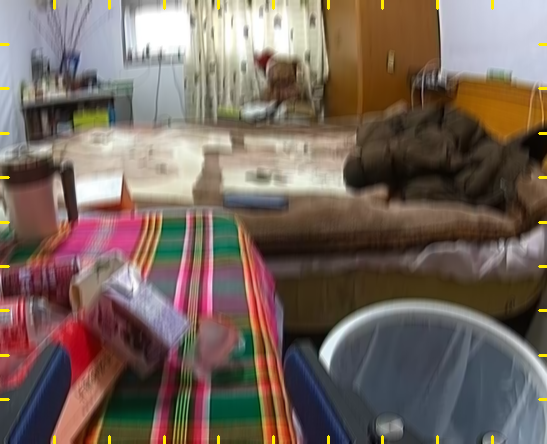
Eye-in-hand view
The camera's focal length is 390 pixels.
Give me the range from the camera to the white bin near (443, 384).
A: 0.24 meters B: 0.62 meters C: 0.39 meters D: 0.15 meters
C: 0.39 meters
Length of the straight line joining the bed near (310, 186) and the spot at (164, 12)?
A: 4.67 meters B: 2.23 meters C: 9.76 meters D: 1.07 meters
B: 2.23 meters
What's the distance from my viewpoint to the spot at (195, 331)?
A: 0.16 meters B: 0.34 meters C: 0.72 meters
B: 0.34 meters
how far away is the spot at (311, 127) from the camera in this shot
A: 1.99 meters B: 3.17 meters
A: 1.99 meters
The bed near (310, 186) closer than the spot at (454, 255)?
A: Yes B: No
B: No
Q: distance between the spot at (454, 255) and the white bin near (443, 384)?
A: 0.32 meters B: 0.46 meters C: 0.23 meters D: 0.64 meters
B: 0.46 meters
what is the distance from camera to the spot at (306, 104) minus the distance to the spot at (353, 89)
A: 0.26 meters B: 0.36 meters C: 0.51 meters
C: 0.51 meters
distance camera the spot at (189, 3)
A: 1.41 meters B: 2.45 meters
B: 2.45 meters
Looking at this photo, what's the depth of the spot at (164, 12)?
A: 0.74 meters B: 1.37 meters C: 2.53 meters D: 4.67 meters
C: 2.53 meters
